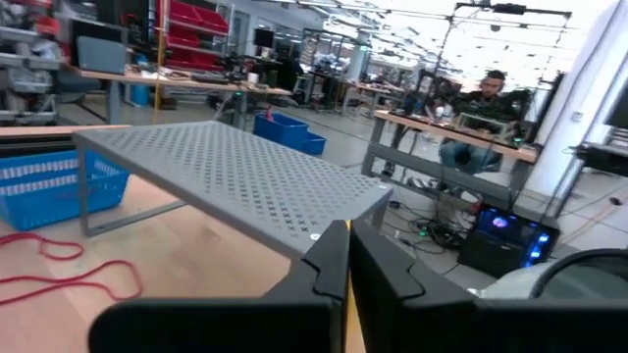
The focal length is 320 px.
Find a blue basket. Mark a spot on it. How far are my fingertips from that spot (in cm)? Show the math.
Where the fingertips would meet: at (346, 231), depth ≈ 10.9 cm
Blue basket: at (285, 130), depth ≈ 343.4 cm
Ahead = object depth - fingertip depth = 343.4 - 10.9 = 332.5 cm
Right of the fingertips ≈ -34.0 cm
Down from the fingertips ≈ -52.5 cm
Straight-line distance = √(ahead² + right² + down²) = √(332.5² + (-34.0)² + (-52.5)²) = 338.3 cm
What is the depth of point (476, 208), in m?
2.373
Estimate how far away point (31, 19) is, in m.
1.669
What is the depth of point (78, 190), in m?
0.412
